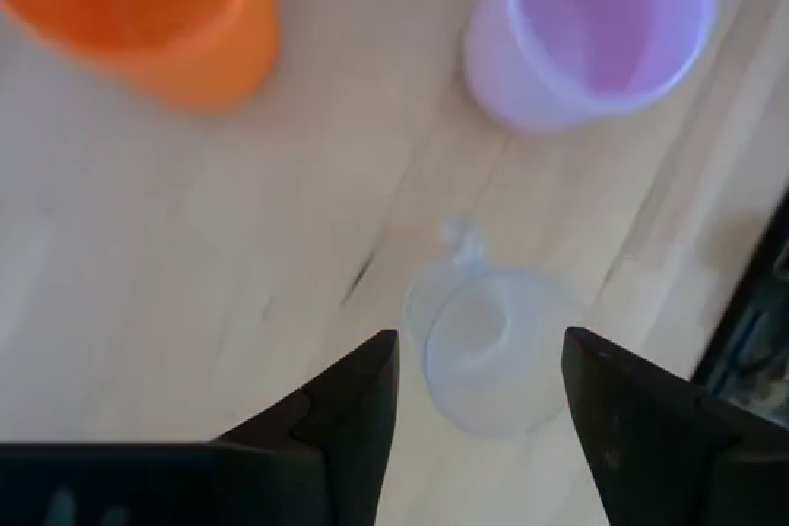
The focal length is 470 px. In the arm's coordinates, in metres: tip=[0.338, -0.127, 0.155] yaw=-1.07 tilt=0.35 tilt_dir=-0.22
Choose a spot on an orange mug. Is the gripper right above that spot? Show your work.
Orange mug: at (192, 48)
Where the gripper would land: (378, 278)
Offset right in the image: about -0.074 m
Offset up in the image: about 0.088 m
Image right, in the arm's axes = (cos(yaw), sin(yaw)) = (cos(-1.07), sin(-1.07)) = (0.480, -0.877)
Image up, in the arm's axes = (-sin(yaw), cos(yaw)) = (0.877, 0.480)
Move = offset right * image right + offset up * image up = -0.074 * (0.480, -0.877) + 0.088 * (0.877, 0.480) = (0.042, 0.107) m
Target = tip + move = (0.338, -0.127) + (0.042, 0.107) = (0.380, -0.020) m
Length of the move = sqrt(0.042^2 + 0.107^2) = 0.115 m
Lined up (within 0.02 m)? 0.115 >= 0.02, so no
